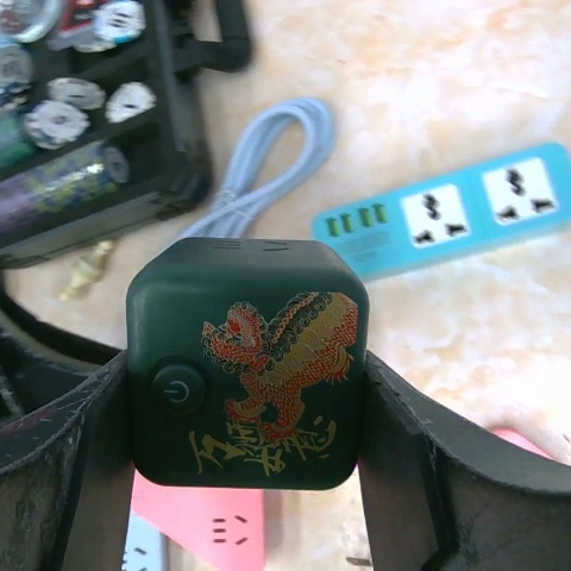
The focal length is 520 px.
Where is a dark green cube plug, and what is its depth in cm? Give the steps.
Pixel: (245, 299)
Edge pixels: (128, 359), (364, 367)
Size in pixels = √((364 - 128)² + (367 - 359)²) = 236 px
Actual size ≈ 5.6 cm
Distance = focal length · actual size / size in pixels = 520 · 5.6 / 236 = 12.3 cm
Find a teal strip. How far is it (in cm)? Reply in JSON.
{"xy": [450, 213], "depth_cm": 31.5}
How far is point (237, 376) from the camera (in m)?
0.12
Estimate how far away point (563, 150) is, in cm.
29.8
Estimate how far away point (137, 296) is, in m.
0.12
